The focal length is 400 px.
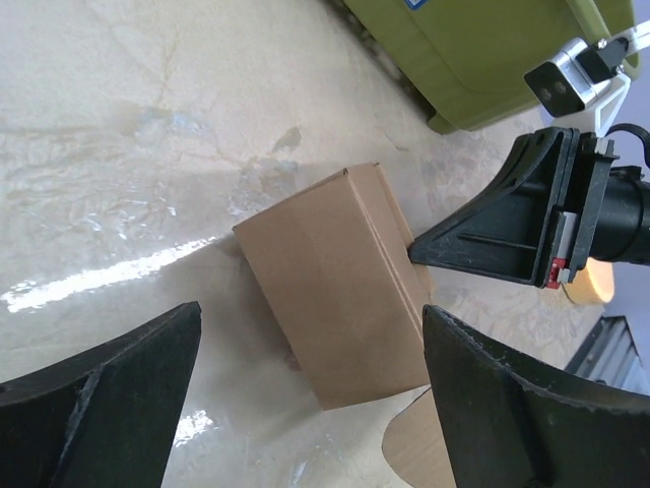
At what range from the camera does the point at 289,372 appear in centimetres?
25.0

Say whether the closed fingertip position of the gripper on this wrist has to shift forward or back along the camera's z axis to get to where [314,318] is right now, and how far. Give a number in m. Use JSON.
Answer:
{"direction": "forward", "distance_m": 0.048}

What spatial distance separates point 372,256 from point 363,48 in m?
0.272

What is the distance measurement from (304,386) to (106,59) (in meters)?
0.225

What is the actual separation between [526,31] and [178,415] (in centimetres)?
33.7

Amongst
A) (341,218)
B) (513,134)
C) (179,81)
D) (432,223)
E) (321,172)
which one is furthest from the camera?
(513,134)

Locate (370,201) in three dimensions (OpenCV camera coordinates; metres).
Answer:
(0.019, -0.022, 0.194)

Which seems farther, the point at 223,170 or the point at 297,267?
the point at 223,170

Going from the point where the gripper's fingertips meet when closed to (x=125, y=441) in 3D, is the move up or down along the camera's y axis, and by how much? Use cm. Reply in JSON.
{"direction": "down", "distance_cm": 2.2}

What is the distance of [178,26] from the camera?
0.821ft

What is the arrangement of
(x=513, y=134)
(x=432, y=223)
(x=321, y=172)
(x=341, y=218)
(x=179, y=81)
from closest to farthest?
(x=341, y=218)
(x=179, y=81)
(x=321, y=172)
(x=432, y=223)
(x=513, y=134)

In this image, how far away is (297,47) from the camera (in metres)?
0.316

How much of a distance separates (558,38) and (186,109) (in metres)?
0.271

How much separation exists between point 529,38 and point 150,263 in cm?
31.1

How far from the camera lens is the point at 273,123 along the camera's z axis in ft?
0.931

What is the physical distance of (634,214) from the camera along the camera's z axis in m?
0.243

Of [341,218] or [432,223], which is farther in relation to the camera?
[432,223]

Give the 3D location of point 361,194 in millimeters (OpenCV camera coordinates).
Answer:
(13, -24, 179)

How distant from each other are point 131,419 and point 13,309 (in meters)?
0.116

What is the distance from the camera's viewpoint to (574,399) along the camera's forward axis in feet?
0.212

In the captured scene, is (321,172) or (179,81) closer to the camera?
(179,81)

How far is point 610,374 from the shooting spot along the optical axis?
589 millimetres

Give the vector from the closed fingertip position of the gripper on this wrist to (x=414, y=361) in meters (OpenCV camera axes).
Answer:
(0.048, 0.030, 0.042)

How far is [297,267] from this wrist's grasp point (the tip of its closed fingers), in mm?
46

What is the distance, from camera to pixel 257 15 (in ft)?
0.970

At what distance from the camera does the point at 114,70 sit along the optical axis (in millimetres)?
219

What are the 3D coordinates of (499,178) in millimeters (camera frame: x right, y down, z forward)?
(116, -48, 274)
